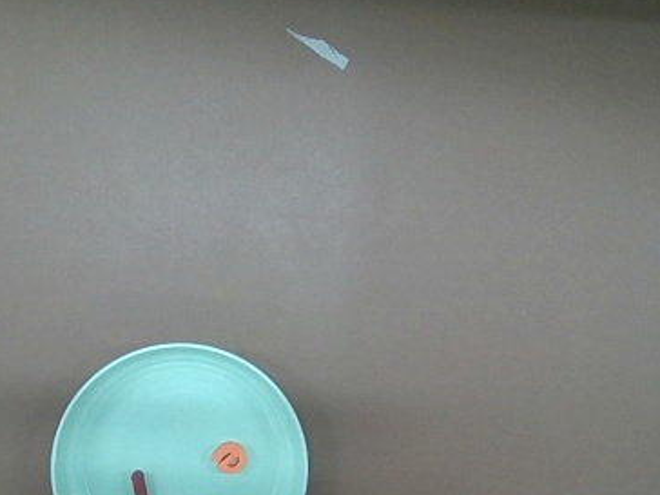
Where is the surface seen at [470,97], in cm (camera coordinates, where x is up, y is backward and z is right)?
(11.9, -59.6, 11.1)

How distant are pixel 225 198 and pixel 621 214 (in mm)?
327

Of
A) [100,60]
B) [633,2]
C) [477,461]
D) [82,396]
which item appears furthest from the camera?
[633,2]

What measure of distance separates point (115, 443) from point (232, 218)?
201mm

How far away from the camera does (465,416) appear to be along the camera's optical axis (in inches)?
22.98

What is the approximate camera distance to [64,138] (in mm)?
541

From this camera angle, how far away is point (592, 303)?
0.606 metres

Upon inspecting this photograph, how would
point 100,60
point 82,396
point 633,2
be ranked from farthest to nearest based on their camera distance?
point 633,2 → point 100,60 → point 82,396

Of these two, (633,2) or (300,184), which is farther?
(633,2)

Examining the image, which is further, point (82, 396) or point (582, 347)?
point (582, 347)

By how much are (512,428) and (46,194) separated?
42.3cm

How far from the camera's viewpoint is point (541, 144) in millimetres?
605

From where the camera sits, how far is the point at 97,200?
1.781 ft

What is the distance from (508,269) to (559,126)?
124 mm

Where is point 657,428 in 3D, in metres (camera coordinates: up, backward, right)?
(-0.155, -0.610, 0.278)

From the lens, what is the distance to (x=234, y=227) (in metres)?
0.560

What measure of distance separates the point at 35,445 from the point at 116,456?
0.216 feet

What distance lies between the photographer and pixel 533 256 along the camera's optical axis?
23.60 inches

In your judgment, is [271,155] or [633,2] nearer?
[271,155]

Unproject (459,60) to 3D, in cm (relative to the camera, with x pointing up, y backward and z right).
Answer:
(14.8, -59.6, 10.2)

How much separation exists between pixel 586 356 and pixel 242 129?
34.1 cm

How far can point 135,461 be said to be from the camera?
1.746ft

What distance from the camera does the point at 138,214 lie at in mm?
548
